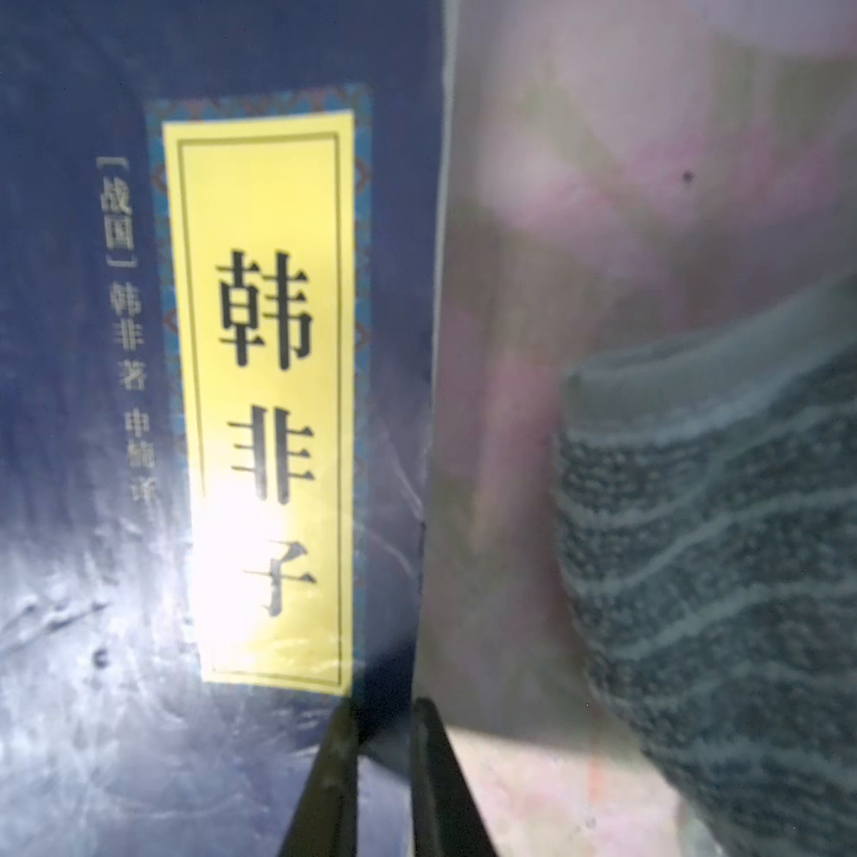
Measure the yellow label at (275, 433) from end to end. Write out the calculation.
Actual size: about 9.2 cm
Opposite edges: (257, 118), (290, 687)
Apparent size = sqrt((290 - 257)^2 + (687 - 118)^2) = 570 px
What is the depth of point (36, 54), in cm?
6.6
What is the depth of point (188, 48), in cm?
6.4
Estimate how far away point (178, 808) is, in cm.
10.2
